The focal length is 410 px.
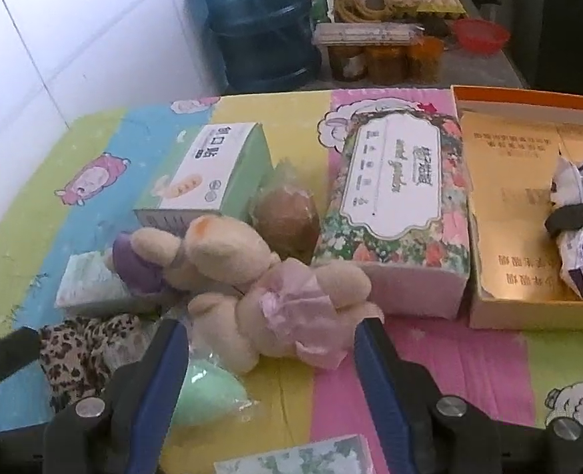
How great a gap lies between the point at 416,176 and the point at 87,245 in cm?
28.0

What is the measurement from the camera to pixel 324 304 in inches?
7.96

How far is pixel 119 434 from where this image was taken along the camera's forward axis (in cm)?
7.1

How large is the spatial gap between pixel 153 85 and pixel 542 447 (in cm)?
81.9

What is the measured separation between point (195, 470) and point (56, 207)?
31.4cm

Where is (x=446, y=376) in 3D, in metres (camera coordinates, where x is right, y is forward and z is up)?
(0.089, 0.213, -0.080)

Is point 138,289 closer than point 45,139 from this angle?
Yes

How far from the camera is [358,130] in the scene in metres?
0.282

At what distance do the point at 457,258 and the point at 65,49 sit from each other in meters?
0.582

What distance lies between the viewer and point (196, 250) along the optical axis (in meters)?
0.206

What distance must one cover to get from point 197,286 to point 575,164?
1.056 feet

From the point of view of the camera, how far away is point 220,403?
7.98 inches

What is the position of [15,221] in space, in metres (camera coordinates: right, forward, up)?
(-0.309, 0.384, 0.014)

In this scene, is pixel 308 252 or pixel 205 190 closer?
pixel 205 190

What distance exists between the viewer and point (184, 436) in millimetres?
217

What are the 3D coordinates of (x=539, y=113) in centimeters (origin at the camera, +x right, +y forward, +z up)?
(24.0, 33.0, 11.5)

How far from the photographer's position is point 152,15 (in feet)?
2.294

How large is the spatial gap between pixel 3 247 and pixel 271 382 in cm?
33.1

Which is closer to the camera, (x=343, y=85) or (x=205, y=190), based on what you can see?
(x=205, y=190)

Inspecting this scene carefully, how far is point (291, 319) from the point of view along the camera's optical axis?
0.686 ft

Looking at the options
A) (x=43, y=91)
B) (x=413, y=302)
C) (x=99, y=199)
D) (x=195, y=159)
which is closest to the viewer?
(x=413, y=302)

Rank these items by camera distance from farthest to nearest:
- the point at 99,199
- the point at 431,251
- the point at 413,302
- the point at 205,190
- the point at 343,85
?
the point at 343,85, the point at 99,199, the point at 205,190, the point at 413,302, the point at 431,251

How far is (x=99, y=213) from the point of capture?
14.26 inches
